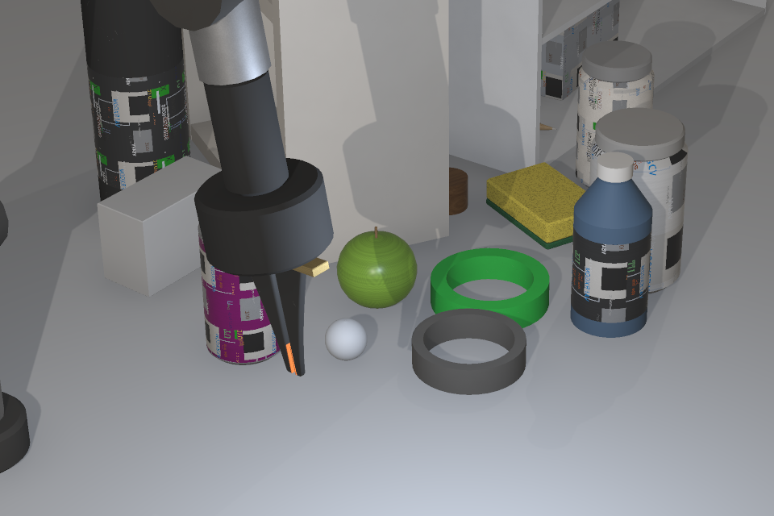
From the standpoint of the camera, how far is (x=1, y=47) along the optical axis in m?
2.282

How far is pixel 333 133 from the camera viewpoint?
1.802m

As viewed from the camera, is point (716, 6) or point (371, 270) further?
point (716, 6)

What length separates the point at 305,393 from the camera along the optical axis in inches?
66.33

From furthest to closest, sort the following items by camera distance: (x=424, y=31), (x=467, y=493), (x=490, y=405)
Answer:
1. (x=424, y=31)
2. (x=490, y=405)
3. (x=467, y=493)

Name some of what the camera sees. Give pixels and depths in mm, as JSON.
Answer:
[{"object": "box", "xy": [154, 227], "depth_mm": 1794}]

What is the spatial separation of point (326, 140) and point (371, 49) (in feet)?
0.295

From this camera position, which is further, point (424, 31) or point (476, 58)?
point (476, 58)

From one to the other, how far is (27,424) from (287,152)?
0.346m

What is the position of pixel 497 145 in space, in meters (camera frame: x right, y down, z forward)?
(0.107, -0.109, 2.002)

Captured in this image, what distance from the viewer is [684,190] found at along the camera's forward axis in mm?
1778

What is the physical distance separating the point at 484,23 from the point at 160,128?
0.323 metres

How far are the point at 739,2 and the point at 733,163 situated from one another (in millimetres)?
381

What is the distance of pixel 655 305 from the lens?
1794 millimetres

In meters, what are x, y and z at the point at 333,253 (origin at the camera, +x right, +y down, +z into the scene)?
(-0.048, -0.004, 1.862)

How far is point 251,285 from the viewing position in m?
1.681

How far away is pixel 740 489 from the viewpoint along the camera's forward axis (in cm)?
156.3

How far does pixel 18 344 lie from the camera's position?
1.756 metres
